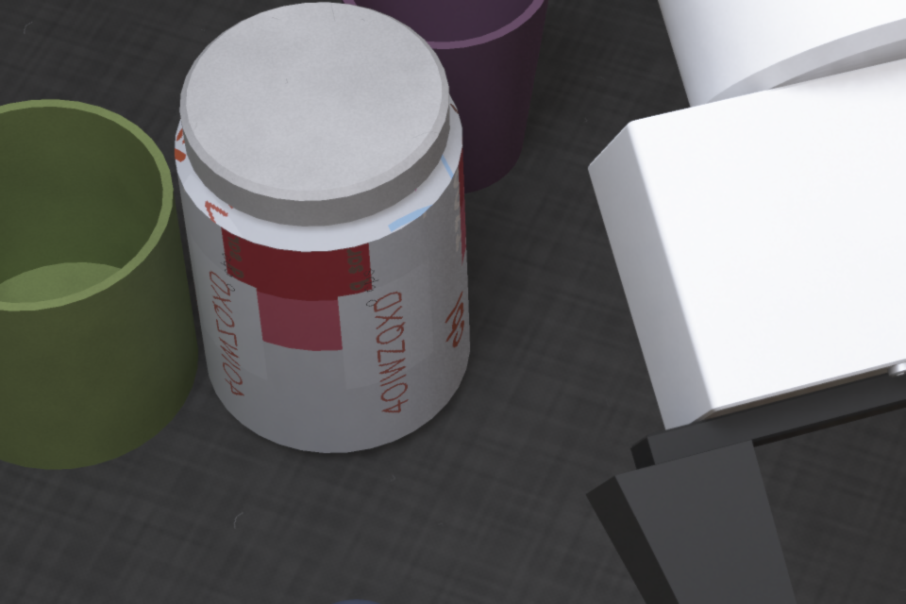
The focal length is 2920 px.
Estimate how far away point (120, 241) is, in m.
0.94
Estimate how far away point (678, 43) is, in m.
0.54
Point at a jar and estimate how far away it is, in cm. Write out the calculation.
Pixel: (326, 226)
Edges: (187, 232), (464, 222)
Size in pixels = √((464 - 187)² + (232 - 222)²) = 277 px
Physical size ≈ 8.2 cm
Distance = focal length · physical size / size in pixels = 2920 · 8.2 / 277 = 86.4 cm
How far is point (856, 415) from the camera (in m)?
0.52
